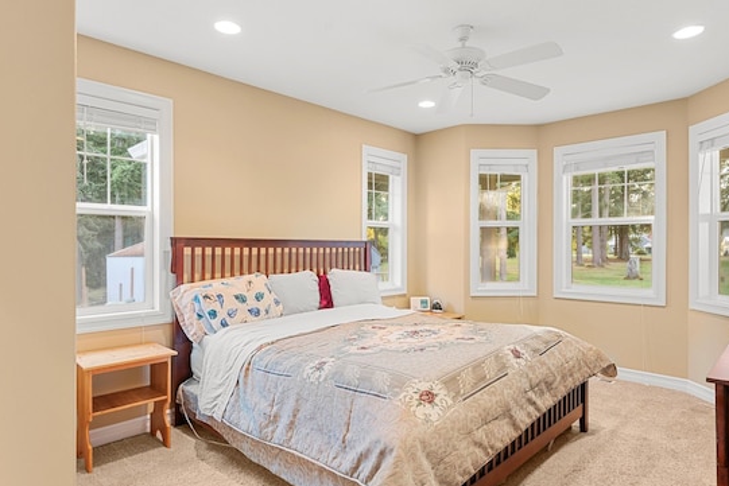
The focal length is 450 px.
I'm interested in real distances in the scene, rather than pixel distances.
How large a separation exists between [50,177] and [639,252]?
16.0ft

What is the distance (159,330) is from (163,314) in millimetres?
120

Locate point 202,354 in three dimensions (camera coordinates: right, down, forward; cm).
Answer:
(-111, 77, 313)

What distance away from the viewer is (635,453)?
9.37 ft

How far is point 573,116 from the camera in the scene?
15.7ft

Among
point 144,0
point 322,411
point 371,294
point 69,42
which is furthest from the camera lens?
point 371,294

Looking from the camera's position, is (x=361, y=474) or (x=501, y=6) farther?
(x=501, y=6)

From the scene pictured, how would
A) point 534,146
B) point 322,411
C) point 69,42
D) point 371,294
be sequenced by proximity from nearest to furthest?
point 69,42, point 322,411, point 371,294, point 534,146

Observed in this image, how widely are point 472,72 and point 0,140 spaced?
8.14 feet

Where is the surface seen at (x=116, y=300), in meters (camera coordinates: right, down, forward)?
(-1.73, 0.41, 3.19)

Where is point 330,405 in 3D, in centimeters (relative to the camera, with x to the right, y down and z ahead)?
(-16, 76, 211)

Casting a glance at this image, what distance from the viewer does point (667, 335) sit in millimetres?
4277

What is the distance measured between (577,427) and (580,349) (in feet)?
2.29

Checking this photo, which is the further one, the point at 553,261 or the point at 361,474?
the point at 553,261

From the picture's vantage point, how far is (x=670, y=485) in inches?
97.3

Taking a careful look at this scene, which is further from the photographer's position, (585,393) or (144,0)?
(585,393)

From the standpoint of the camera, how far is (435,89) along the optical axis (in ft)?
13.1

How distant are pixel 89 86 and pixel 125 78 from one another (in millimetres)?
258

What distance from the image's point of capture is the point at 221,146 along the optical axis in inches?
146

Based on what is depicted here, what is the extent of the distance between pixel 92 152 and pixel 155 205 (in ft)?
1.72

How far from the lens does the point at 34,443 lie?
63.8 inches

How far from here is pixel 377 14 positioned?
8.79 feet

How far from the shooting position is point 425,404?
193cm
